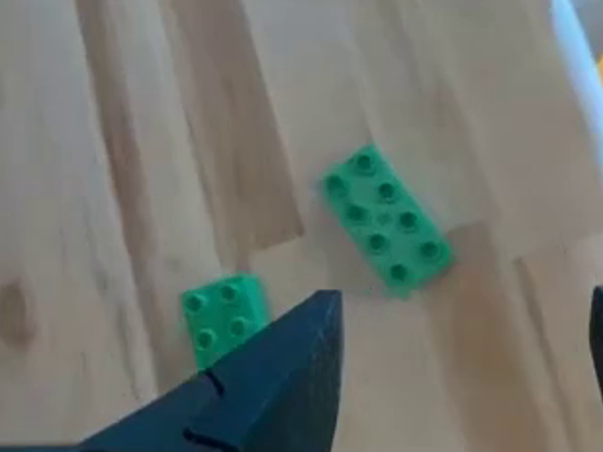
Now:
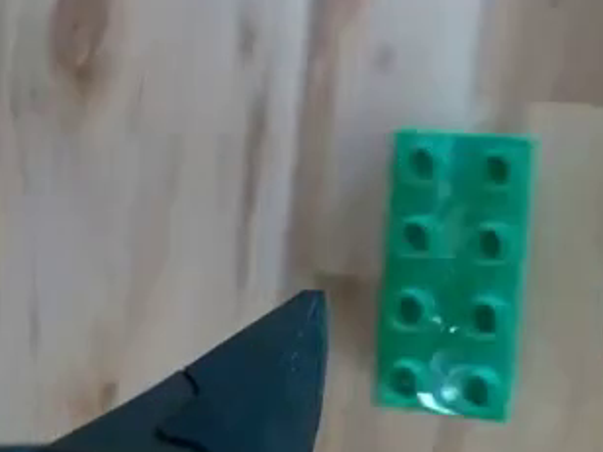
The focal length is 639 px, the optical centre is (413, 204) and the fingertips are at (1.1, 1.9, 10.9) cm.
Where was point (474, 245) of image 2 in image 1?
[230, 332]
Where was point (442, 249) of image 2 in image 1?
[218, 340]
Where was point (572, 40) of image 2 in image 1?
[256, 216]
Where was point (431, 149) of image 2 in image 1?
[197, 295]
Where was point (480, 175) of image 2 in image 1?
[220, 298]
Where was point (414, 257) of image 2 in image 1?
[206, 349]
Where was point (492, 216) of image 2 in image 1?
[234, 315]
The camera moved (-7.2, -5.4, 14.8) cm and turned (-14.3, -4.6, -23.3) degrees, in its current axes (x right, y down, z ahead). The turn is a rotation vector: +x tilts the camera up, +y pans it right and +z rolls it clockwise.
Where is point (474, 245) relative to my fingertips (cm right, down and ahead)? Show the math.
Match in image 1: (230, 332)
Lens distortion: small
With the camera's turn undone = (230, 332) rotated by (14.3, 4.6, 23.3) degrees = (281, 104)
Disparity in x = 281 − 474 = -193 px
Pixels from centre = 281 − 413 = -132 px
Depth = (focal length × move right − pixels from centre × move ahead) / disparity = (639 × (-7.2) − (-132) × 14.8) / (-193) = (-4600.8 − (-1953.6)) / (-193) = -2647.2 / (-193) = 13.7 cm
Right of the camera = (x − centre x) × depth / focal length = (474 − 413) × 13.7 / 639 = 1.3 cm
Down from the camera = (y − centre y) × depth / focal length = (245 − 204) × 13.7 / 639 = 0.9 cm
Offset = (right, down, depth) − fingertips = (1.3, 0.9, 13.7) − (1.1, 1.9, 10.9) = (0.2, -1.0, 2.8) cm
Would the fingertips close on that exact spot? no
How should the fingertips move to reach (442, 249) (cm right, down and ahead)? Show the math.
Match in image 1: (218, 340)
Lens distortion: small
With the camera's turn undone = (218, 340) rotated by (14.3, 4.6, 23.3) degrees = (268, 106)
Disparity in x = 268 − 442 = -174 px
Pixels from centre = 268 − 413 = -145 px
Depth = (focal length × move right − pixels from centre × move ahead) / disparity = (639 × (-7.2) − (-145) × 14.8) / (-174) = (-4600.8 − (-2146)) / (-174) = -2454.8 / (-174) = 14.1 cm
Right of the camera = (x − centre x) × depth / focal length = (442 − 413) × 14.1 / 639 = 0.6 cm
Down from the camera = (y − centre y) × depth / focal length = (249 − 204) × 14.1 / 639 = 1.0 cm
Offset = (right, down, depth) − fingertips = (0.6, 1.0, 14.1) − (1.1, 1.9, 10.9) = (-0.5, -0.9, 3.2) cm
Would the fingertips close on that exact spot? no
